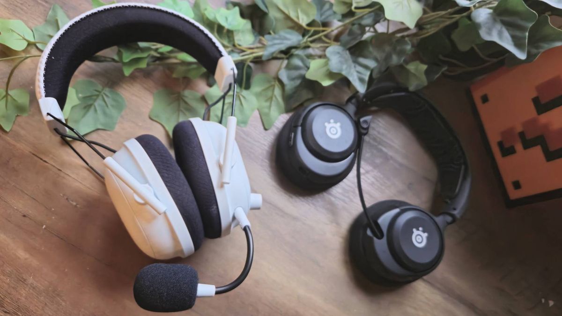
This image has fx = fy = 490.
The width across the black gaming headset @ (387,221) works out to 202 millimeters.
The length of the headset ear cup @ (197,175) is about 97 millimeters.
The black gaming headset @ (387,221) sits 497 millimeters from the camera.
